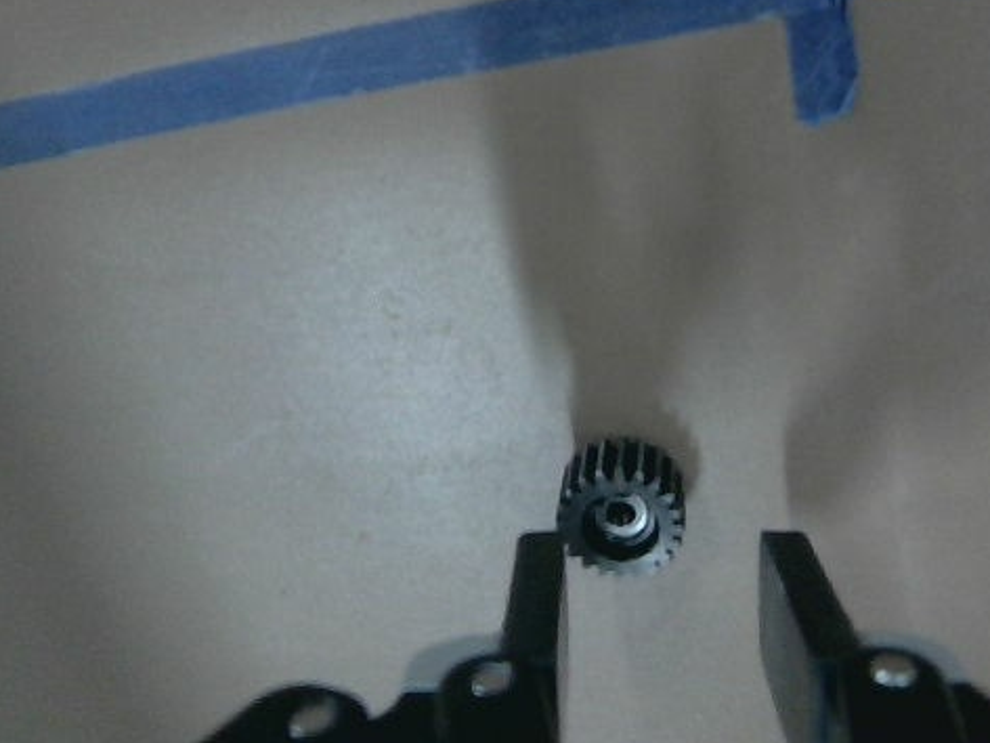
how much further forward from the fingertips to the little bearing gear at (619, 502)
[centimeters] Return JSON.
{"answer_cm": 0.6}

